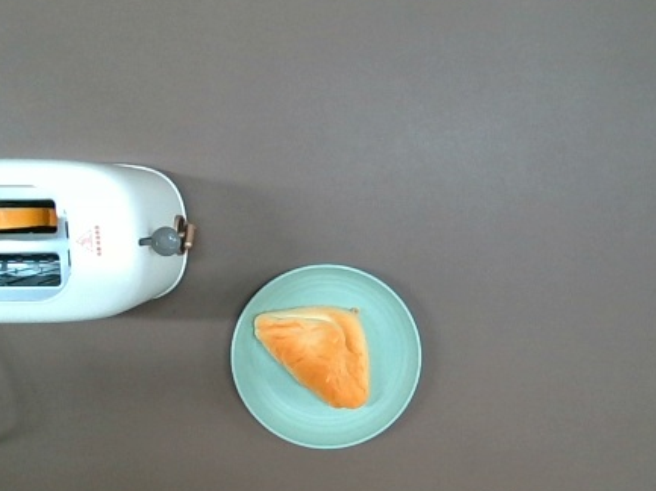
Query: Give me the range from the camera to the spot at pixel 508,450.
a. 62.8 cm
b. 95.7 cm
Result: a
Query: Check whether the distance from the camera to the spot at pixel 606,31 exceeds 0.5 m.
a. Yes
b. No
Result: a
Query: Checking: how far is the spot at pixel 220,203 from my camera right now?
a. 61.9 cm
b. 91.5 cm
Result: a
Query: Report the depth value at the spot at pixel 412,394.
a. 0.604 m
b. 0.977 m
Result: a
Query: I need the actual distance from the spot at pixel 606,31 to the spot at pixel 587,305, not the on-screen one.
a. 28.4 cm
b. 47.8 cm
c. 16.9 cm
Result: a
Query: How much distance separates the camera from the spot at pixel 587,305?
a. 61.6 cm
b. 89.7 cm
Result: a
